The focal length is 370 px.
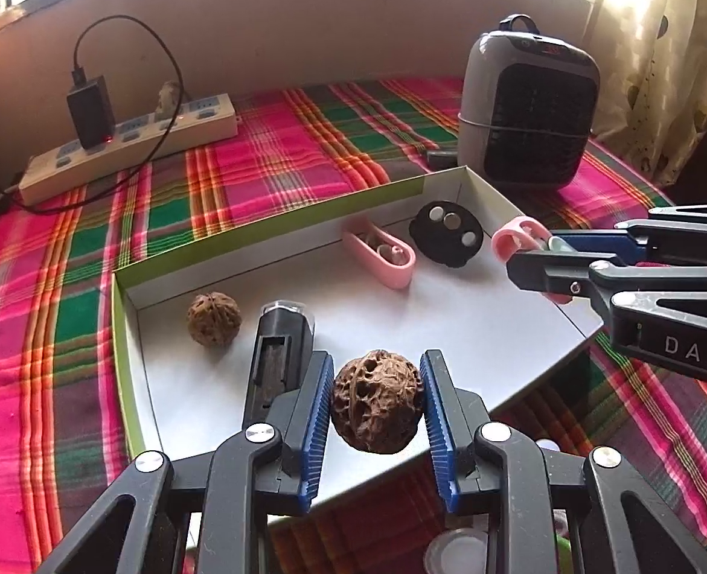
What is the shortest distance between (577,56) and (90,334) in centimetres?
39.1

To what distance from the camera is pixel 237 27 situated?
0.36 m

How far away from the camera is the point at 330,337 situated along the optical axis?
0.641 feet

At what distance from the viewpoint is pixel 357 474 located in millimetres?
149

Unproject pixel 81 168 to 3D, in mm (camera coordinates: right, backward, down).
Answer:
(-275, -285, -112)

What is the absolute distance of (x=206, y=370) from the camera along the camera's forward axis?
0.584 ft

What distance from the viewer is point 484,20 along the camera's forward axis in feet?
1.47

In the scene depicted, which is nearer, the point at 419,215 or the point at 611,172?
the point at 419,215

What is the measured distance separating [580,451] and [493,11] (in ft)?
1.97

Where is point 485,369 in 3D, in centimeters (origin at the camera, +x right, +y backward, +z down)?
(6.9, -18.4, 4.4)

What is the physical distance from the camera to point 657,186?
0.61 m

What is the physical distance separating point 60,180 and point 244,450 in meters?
0.37

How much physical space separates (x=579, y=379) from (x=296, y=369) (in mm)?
154

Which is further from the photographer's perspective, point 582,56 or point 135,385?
point 582,56

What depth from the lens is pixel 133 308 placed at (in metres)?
0.19

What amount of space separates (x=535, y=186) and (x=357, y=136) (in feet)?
0.59

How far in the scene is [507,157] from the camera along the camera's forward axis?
0.26 metres

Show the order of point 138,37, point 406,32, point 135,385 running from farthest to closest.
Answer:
point 406,32 → point 138,37 → point 135,385

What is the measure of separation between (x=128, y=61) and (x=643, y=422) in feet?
1.93

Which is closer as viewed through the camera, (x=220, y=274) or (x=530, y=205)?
(x=220, y=274)

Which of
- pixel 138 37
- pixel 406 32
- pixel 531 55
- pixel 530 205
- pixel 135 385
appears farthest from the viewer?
pixel 406 32

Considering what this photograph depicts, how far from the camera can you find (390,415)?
0.316ft

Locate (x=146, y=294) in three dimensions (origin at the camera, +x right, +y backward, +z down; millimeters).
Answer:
(-121, -194, 6)
